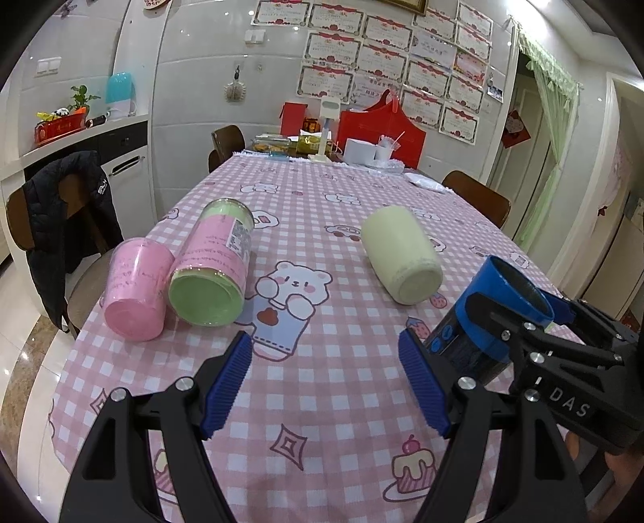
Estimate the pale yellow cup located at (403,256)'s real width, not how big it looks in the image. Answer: 7.1 cm
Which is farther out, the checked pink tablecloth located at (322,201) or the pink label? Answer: The checked pink tablecloth
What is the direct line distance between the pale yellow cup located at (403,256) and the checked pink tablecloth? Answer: 27.7 cm
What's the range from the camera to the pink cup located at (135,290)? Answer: 14.4 cm
